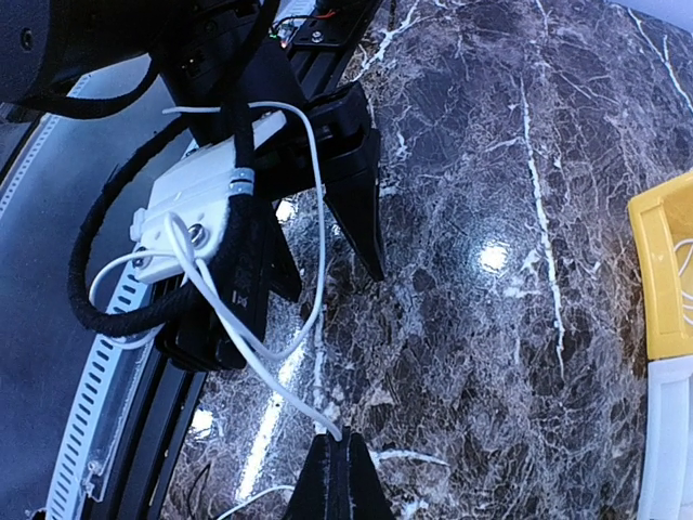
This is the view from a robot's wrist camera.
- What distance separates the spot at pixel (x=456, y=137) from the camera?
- ~11.6 inches
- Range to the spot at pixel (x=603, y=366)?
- ~8.1 inches
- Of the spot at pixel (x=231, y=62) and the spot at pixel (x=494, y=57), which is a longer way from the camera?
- the spot at pixel (x=494, y=57)
